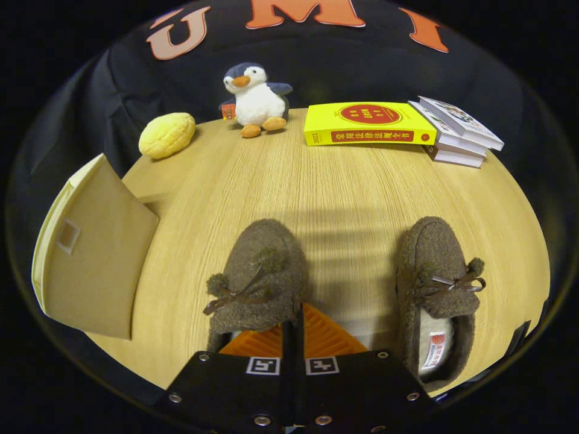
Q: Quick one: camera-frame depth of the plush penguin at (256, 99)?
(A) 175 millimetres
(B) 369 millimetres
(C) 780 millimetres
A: (B) 369 millimetres
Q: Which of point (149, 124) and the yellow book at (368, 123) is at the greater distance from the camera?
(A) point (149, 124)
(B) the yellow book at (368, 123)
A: (A) point (149, 124)
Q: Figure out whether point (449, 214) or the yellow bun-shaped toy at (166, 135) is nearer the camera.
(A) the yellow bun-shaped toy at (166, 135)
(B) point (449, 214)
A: (B) point (449, 214)
